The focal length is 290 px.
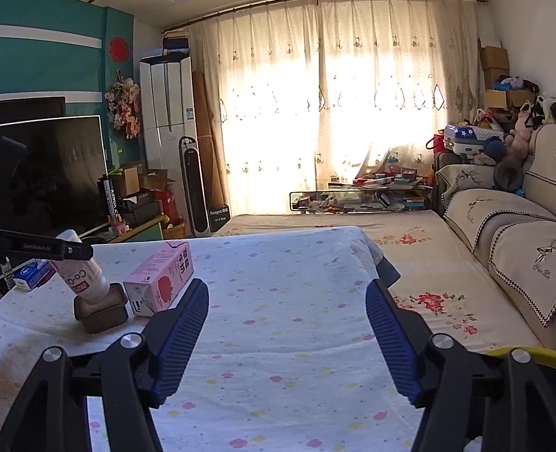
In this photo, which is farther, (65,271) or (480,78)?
(480,78)

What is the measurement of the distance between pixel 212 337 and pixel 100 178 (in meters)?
2.117

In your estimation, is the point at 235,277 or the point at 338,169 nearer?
the point at 235,277

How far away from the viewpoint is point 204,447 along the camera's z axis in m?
0.151

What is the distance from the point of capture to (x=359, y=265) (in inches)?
13.96

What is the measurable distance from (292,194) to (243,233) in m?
0.790

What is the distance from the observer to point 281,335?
0.266m

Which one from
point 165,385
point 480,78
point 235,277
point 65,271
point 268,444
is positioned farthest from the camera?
point 480,78

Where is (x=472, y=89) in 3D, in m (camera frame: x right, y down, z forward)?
(1.872, -1.293, 2.088)

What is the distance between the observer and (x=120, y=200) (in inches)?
77.56

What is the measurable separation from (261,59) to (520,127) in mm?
2444

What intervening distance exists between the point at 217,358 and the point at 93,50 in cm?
275.8

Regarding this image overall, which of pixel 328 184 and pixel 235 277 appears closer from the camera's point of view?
pixel 235 277

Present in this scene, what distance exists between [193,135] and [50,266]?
235.6 centimetres

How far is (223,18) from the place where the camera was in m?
2.453

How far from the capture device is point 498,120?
187.0 centimetres

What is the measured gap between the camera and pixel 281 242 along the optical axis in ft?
1.453

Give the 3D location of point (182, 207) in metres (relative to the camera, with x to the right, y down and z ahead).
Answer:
(-0.871, -0.160, 2.550)

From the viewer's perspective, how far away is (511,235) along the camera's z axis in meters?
0.966

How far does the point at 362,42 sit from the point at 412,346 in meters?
2.914

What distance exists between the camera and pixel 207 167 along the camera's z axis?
2796 mm

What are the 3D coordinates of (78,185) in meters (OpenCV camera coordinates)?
(-1.426, -0.265, 1.689)

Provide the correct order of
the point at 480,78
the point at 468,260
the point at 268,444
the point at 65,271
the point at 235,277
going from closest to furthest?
the point at 268,444 < the point at 65,271 < the point at 235,277 < the point at 468,260 < the point at 480,78
